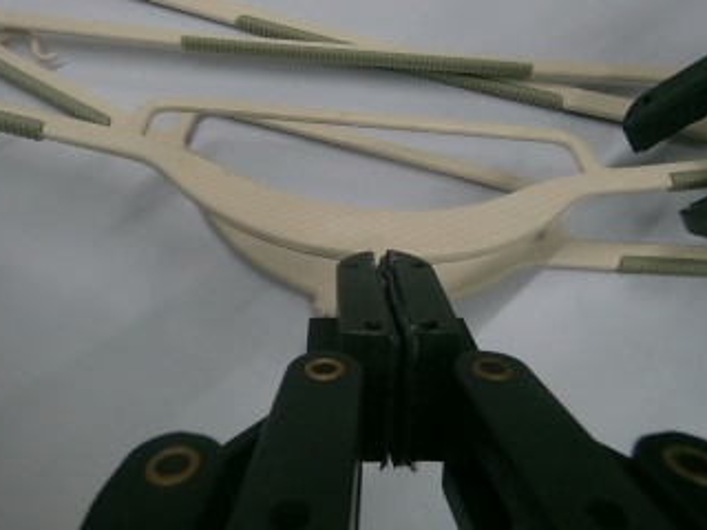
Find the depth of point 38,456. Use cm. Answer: ~13.6 centimeters
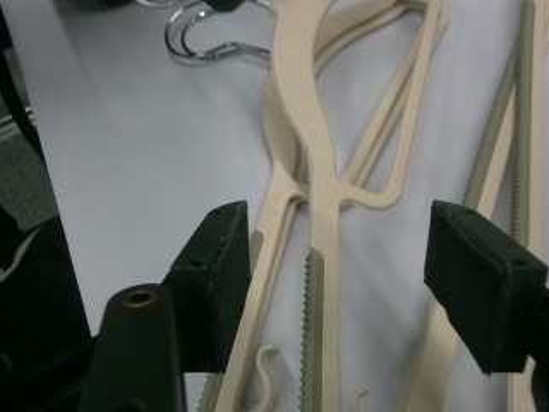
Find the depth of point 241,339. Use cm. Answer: ~13.8 centimeters
